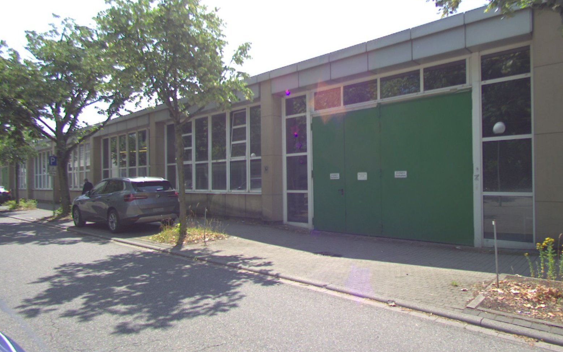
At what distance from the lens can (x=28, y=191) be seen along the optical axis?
32.8 m

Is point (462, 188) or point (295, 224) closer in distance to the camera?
point (462, 188)

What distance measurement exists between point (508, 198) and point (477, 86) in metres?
2.45

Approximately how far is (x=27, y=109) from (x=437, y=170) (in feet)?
53.1

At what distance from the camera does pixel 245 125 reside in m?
13.3

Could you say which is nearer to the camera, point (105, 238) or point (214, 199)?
point (105, 238)

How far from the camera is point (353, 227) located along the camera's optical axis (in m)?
9.86

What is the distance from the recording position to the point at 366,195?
31.6ft

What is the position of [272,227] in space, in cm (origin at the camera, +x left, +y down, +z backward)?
(26, 157, -1143)

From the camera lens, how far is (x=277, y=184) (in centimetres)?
1152

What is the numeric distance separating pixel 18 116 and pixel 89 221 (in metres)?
7.10

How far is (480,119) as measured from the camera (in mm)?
7581

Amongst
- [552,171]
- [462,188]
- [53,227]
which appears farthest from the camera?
[53,227]

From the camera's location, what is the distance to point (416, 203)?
28.3 feet

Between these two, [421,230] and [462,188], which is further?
[421,230]

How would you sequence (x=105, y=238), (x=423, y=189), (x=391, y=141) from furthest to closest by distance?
(x=105, y=238)
(x=391, y=141)
(x=423, y=189)

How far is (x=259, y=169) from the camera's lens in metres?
13.2

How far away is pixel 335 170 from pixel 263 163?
3516 mm

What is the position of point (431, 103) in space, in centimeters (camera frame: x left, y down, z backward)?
(-357, -166, -834)

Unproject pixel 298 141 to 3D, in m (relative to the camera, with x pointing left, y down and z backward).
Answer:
(-0.59, -1.17, -12.38)

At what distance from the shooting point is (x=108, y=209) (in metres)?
11.3

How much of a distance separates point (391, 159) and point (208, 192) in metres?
8.16

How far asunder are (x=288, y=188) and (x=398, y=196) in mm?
3915
